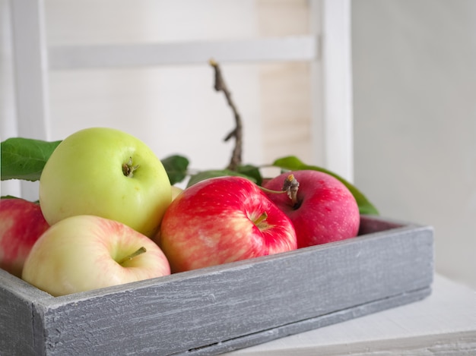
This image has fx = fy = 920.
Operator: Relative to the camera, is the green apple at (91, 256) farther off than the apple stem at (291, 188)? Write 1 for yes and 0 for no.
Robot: 0
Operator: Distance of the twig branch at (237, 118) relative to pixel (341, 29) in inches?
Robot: 7.6 in
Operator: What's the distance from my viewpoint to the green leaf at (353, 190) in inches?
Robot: 23.1 in
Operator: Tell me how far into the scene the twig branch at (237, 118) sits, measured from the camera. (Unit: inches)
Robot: 25.9 in
